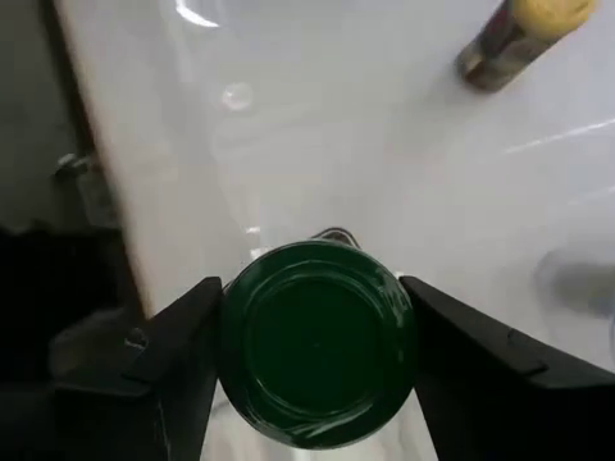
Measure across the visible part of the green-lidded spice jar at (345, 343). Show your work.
True span ≈ 4.3 cm
Opposite edges: (218, 343), (417, 343)
Apparent span = 417 - 218 = 199 px
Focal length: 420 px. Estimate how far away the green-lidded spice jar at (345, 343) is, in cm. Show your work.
Depth = focal length · true span / apparent span = 420 · 4.3 / 199 = 9.1 cm
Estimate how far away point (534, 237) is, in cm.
36.0
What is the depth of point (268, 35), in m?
0.383
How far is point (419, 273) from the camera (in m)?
0.362
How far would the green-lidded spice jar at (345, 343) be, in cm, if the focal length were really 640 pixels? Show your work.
Depth = focal length · true span / apparent span = 640 · 4.3 / 199 = 13.8 cm
